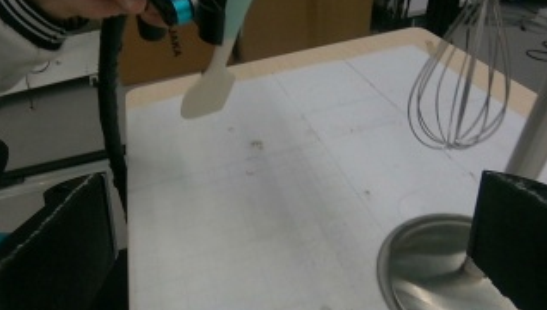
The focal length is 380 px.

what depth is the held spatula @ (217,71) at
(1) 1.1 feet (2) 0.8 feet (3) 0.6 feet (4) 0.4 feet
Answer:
(2) 0.8 feet
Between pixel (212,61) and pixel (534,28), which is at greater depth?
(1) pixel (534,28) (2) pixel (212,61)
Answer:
(1) pixel (534,28)
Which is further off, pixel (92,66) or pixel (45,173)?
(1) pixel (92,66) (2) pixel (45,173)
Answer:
(1) pixel (92,66)
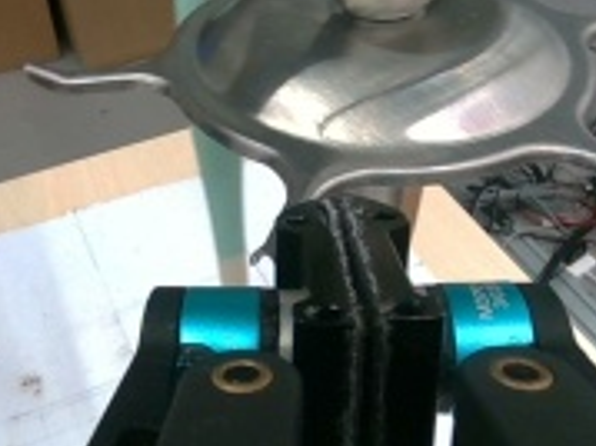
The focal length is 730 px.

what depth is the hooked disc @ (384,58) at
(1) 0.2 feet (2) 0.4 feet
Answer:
(2) 0.4 feet
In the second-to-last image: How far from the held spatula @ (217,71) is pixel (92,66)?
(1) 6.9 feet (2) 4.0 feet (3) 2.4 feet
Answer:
(1) 6.9 feet
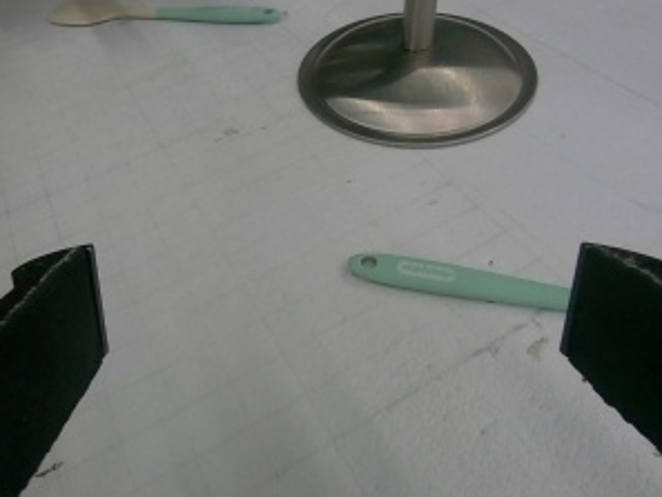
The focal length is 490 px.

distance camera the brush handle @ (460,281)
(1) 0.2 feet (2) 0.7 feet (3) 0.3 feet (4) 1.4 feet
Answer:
(2) 0.7 feet
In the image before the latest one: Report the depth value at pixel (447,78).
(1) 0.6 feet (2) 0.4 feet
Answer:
(2) 0.4 feet
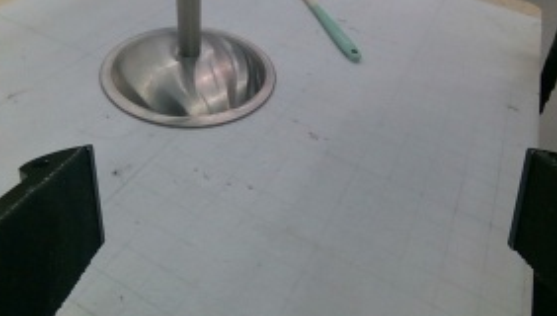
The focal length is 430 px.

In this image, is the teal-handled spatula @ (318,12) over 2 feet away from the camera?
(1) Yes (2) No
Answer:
(2) No
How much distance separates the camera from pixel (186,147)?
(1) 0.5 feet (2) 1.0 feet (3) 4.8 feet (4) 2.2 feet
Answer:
(2) 1.0 feet
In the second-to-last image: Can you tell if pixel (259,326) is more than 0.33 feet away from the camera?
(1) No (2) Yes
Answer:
(2) Yes
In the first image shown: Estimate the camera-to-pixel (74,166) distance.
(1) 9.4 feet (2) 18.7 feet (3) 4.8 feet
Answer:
(3) 4.8 feet
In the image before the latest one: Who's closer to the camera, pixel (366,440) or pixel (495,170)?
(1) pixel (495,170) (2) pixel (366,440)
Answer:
(2) pixel (366,440)
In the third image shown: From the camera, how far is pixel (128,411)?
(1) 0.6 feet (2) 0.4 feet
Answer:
(1) 0.6 feet
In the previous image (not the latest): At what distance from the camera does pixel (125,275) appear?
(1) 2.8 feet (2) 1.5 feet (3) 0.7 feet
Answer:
(3) 0.7 feet
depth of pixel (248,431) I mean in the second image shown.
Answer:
0.2 feet
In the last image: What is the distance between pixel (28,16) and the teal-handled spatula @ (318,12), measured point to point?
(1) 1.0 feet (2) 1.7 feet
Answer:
(1) 1.0 feet
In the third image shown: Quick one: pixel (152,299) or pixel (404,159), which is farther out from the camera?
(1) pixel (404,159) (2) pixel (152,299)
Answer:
(1) pixel (404,159)
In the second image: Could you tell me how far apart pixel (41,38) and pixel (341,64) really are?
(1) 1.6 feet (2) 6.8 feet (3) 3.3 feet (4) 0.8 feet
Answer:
(2) 6.8 feet
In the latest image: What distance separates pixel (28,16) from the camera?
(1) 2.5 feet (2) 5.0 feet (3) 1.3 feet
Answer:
(3) 1.3 feet
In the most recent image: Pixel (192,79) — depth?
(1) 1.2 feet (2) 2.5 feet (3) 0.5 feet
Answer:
(1) 1.2 feet
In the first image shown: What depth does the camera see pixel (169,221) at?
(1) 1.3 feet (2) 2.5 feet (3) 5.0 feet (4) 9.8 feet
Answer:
(1) 1.3 feet
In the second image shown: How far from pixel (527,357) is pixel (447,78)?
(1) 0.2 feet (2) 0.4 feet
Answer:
(1) 0.2 feet
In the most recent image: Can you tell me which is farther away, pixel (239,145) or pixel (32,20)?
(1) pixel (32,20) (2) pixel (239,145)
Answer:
(1) pixel (32,20)
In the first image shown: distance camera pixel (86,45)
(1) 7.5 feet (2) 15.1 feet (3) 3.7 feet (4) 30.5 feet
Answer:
(1) 7.5 feet
